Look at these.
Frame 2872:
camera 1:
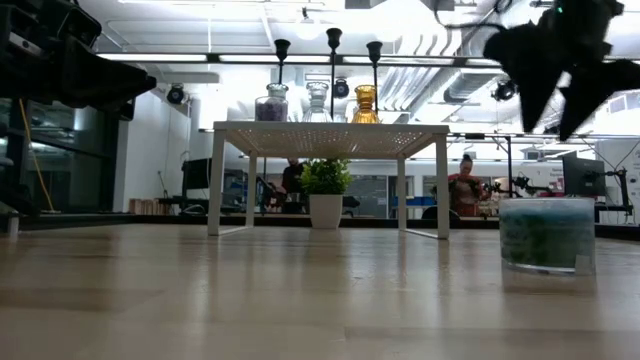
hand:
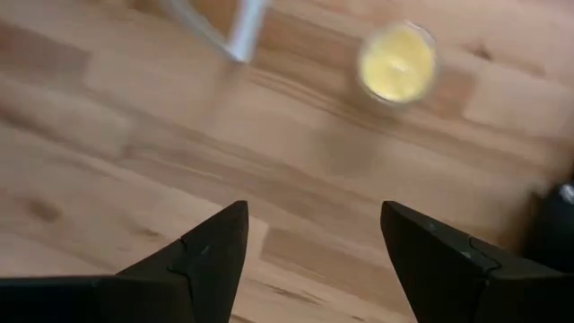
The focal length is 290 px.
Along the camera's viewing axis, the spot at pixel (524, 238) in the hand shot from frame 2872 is 237 mm out.
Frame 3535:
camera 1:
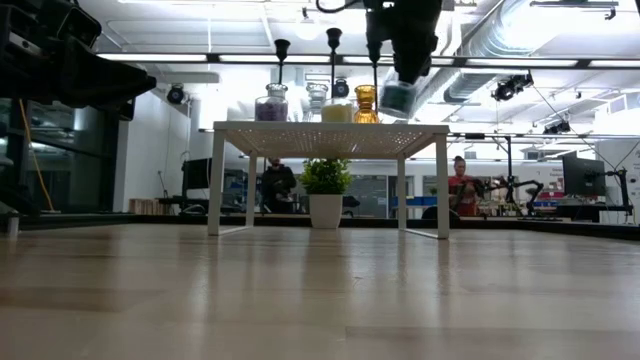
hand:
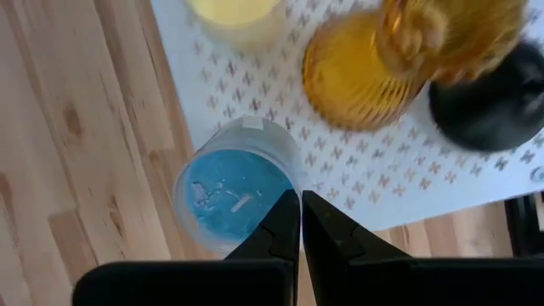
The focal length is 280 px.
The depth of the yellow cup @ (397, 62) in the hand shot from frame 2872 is 195 mm.
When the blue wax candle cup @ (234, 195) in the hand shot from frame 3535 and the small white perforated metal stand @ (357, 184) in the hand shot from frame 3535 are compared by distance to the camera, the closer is the blue wax candle cup.
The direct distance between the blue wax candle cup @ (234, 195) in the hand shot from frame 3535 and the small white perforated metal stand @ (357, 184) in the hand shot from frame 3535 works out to 89 mm.
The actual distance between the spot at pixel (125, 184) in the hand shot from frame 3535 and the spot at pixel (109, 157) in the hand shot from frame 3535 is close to 36 mm.
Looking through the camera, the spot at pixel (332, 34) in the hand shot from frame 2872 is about 236 mm away.
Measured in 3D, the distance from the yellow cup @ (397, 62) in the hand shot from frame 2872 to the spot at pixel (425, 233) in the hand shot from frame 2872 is 150 mm.
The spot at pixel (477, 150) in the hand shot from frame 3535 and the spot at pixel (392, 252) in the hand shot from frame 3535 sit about 137 mm from each other.
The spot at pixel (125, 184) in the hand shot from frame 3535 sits 330 mm from the camera.
